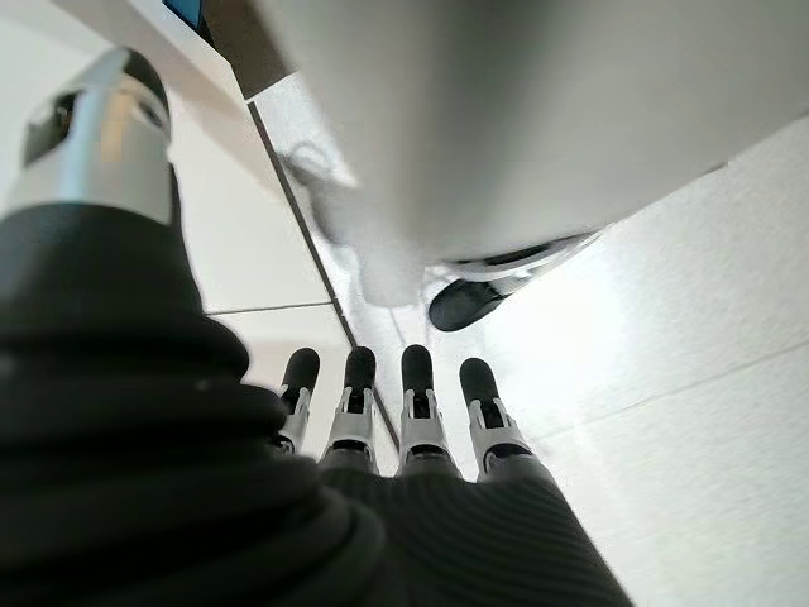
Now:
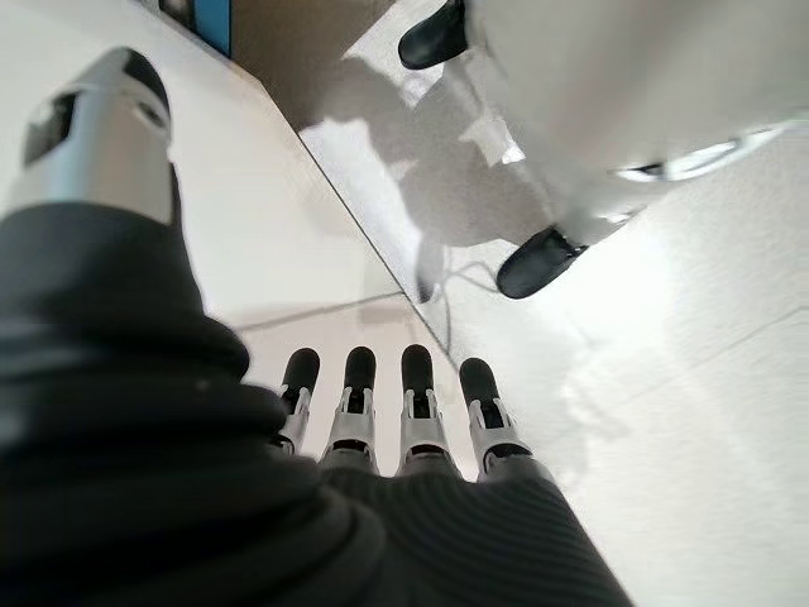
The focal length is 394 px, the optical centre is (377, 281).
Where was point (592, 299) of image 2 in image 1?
[510, 341]
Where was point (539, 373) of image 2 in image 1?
[450, 404]
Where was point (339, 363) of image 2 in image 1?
hidden
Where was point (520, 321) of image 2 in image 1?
[441, 351]
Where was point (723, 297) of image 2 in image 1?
[625, 362]
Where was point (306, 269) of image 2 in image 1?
[212, 268]
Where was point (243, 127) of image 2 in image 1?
[186, 110]
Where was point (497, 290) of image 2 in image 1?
[426, 317]
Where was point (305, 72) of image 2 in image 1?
[280, 68]
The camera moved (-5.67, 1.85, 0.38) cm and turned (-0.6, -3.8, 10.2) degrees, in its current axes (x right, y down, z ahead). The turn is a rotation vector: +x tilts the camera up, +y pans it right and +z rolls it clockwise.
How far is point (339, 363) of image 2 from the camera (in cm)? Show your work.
Match in image 1: hidden, so can't triangulate
Depth by eye ≈ 30.4 cm
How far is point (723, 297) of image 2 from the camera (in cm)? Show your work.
Match in image 1: (625, 362)
Lens distortion: too large to triangulate
Depth by eye ≈ 52.1 cm
